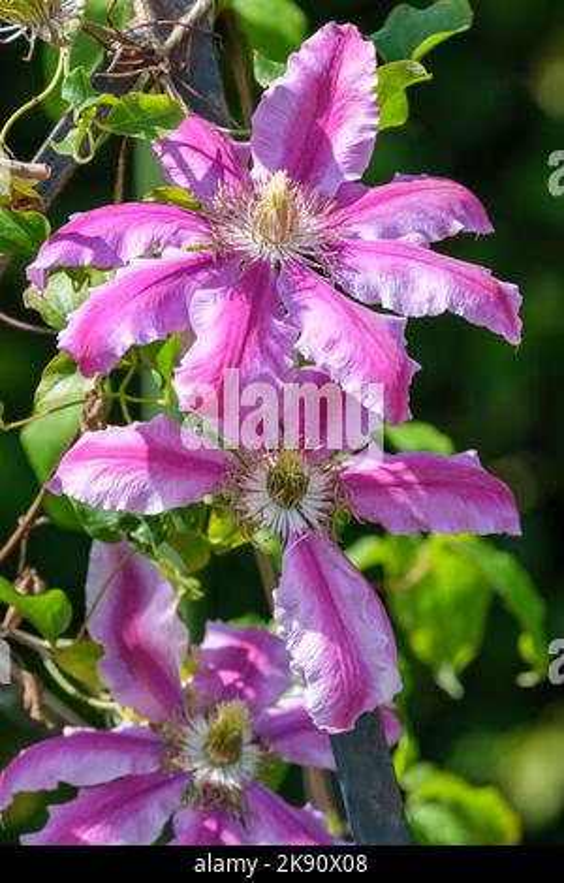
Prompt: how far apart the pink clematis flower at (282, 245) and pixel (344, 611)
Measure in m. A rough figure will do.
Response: About 0.12m.

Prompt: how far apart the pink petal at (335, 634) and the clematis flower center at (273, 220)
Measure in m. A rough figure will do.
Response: About 0.14m.

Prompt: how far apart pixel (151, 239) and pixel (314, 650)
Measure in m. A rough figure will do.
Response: About 0.14m.

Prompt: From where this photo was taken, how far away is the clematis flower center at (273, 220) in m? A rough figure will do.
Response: About 0.92m.

